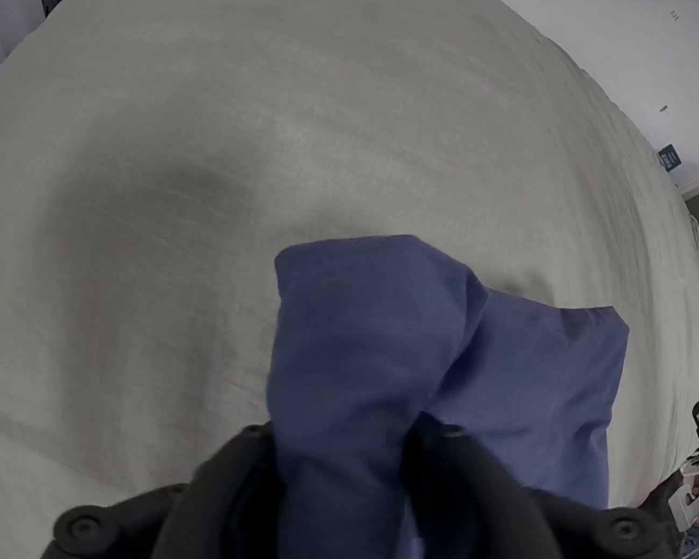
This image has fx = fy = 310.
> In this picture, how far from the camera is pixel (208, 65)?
It's roughly 14.1 cm from the lens.
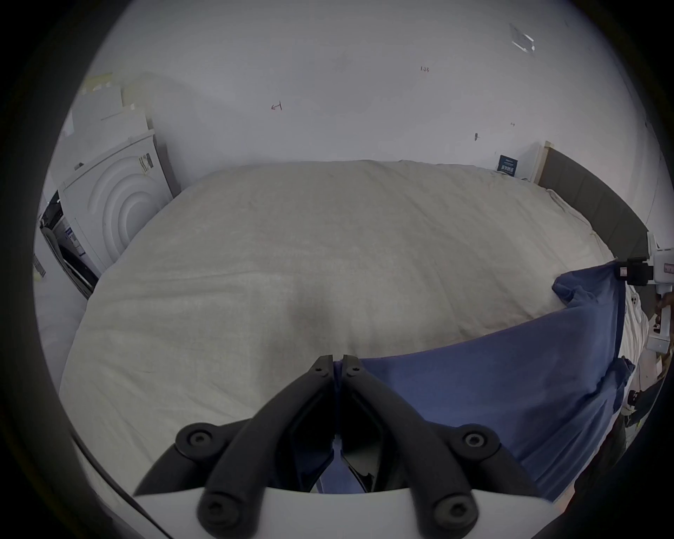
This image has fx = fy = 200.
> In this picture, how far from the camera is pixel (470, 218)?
It's roughly 41.6 cm from the lens.
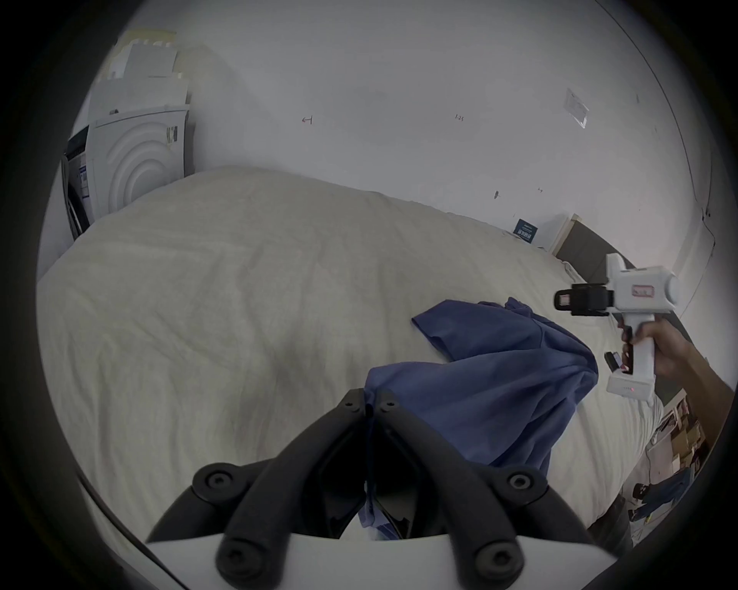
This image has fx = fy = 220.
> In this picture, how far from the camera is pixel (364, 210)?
It's roughly 61.3 cm from the lens.
